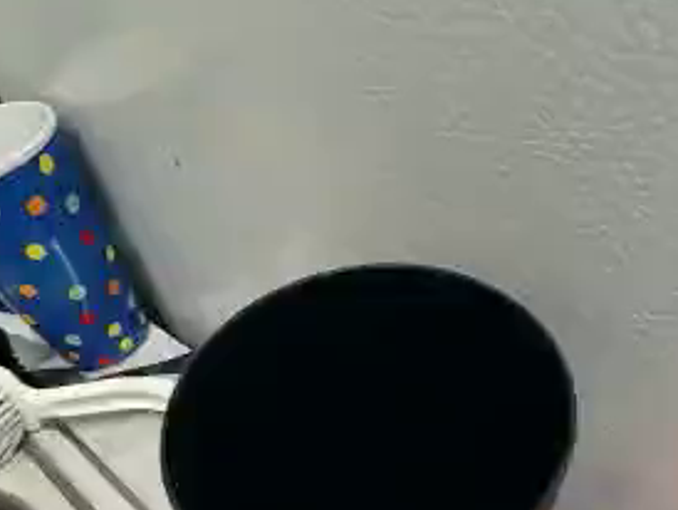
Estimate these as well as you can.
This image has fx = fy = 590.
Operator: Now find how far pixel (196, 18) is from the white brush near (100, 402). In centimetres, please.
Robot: 22.3
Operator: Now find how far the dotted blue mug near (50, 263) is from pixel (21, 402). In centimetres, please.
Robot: 8.2
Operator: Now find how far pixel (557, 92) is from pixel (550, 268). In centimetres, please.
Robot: 4.2
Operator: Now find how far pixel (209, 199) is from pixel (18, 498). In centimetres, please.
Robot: 21.1
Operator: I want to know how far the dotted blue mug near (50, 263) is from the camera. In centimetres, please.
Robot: 33.3
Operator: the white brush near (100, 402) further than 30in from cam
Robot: No
